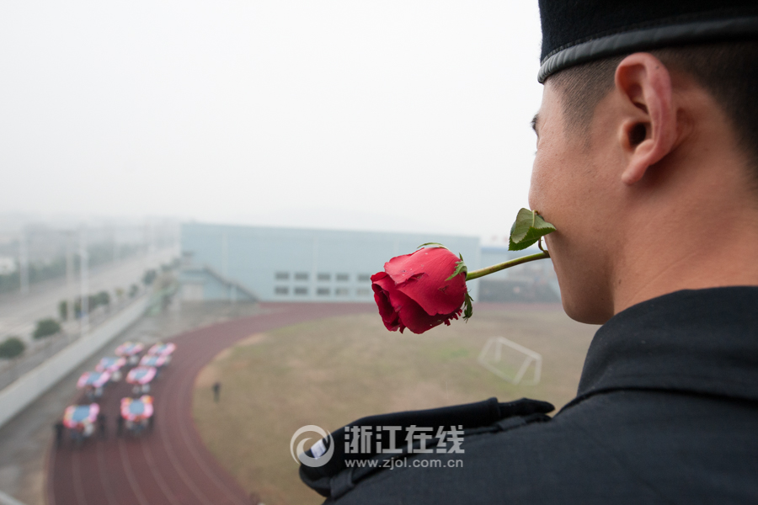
The real width of the red rose is roughly 5.0 cm.
From the look of it, the rose stem is 22.9 cm from the camera.
